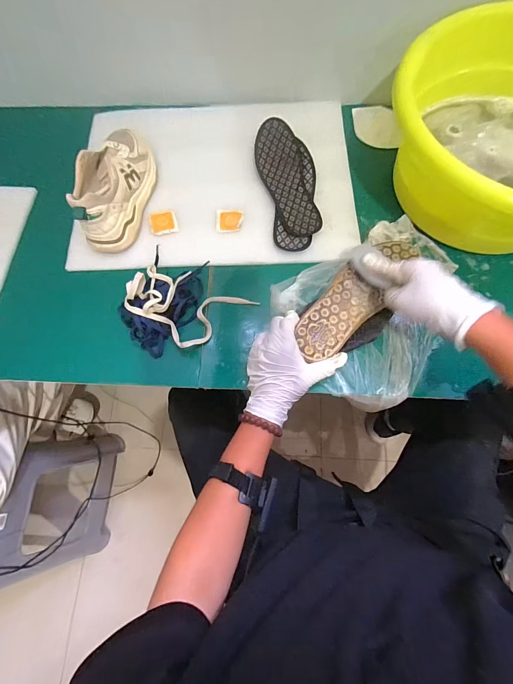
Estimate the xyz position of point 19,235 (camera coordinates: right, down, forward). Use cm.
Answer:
(-43.1, -19.4, 56.0)

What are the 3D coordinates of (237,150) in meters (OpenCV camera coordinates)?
(-0.036, -0.357, 0.572)

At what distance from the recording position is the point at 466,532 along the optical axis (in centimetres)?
49.1

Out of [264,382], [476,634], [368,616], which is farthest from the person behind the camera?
[264,382]

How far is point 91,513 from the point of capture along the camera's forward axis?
94.9cm

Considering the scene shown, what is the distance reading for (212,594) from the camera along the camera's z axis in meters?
0.317

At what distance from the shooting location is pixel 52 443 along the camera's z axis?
0.931 meters

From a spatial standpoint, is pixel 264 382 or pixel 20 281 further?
pixel 20 281

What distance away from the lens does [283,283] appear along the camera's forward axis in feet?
1.640

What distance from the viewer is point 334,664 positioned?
21.3 centimetres

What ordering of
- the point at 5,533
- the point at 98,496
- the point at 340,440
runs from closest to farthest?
the point at 5,533
the point at 98,496
the point at 340,440

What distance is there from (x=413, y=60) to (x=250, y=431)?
1.824 feet

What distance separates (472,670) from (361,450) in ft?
3.222

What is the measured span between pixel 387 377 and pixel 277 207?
343 mm

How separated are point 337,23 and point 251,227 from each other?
1.338 ft

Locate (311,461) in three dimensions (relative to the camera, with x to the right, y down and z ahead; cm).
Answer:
(20.0, 43.3, 111.4)

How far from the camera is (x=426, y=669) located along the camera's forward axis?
193mm

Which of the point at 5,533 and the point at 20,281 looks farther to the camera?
the point at 5,533

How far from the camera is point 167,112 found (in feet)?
1.976

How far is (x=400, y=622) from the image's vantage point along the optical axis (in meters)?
0.236

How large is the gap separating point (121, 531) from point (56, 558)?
0.310 meters

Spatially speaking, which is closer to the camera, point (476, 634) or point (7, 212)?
point (476, 634)

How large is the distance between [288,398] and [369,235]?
30.6 centimetres
